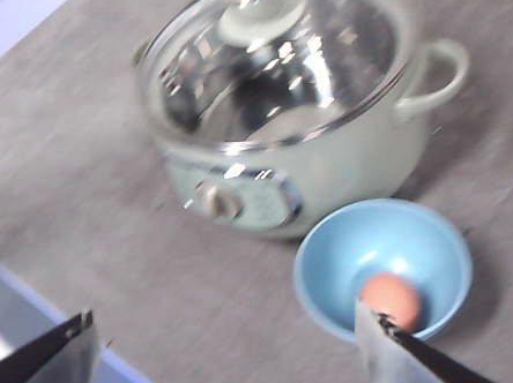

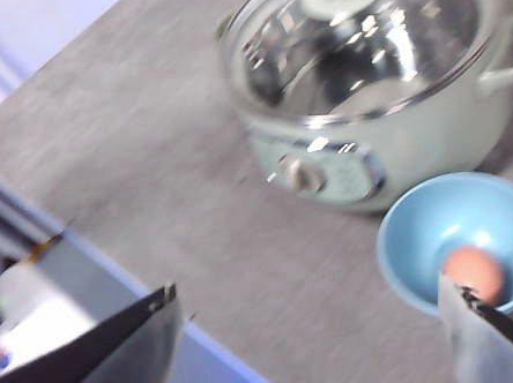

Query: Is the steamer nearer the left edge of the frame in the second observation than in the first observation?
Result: no
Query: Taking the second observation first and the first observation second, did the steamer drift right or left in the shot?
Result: left
